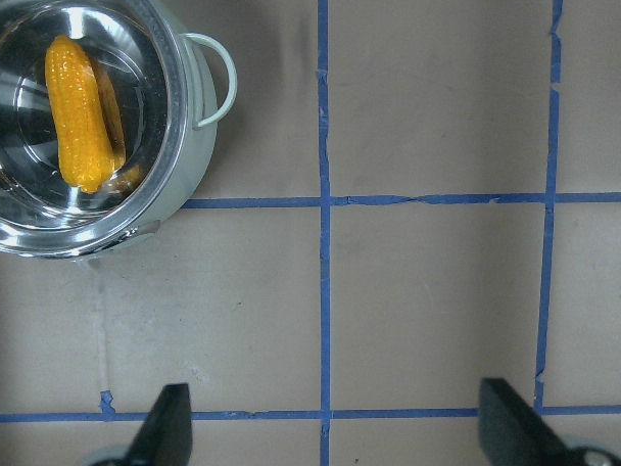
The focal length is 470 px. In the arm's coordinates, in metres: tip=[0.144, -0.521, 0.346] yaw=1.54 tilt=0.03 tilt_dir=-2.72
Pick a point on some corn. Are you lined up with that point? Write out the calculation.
Corn: pixel (88, 159)
Where the gripper would land: (313, 255)
Gap right in the picture ≈ -0.197 m
Gap up in the picture ≈ 0.098 m
Picture right, in the arm's axes = (cos(yaw), sin(yaw)) = (cos(1.54), sin(1.54)) = (0.031, 1.000)
Picture up, in the arm's axes = (-sin(yaw), cos(yaw)) = (-1.000, 0.031)
Move = gap right × picture right + gap up × picture up = -0.197 × (0.031, 1.000) + 0.098 × (-1.000, 0.031) = (-0.104, -0.194) m
New position = tip + move = (0.144, -0.521) + (-0.104, -0.194) = (0.040, -0.715) m
Length of the move = √((-0.104)² + (-0.194)²) = 0.220 m
Lined up (within 0.02 m)? 0.220 ≥ 0.02, so no
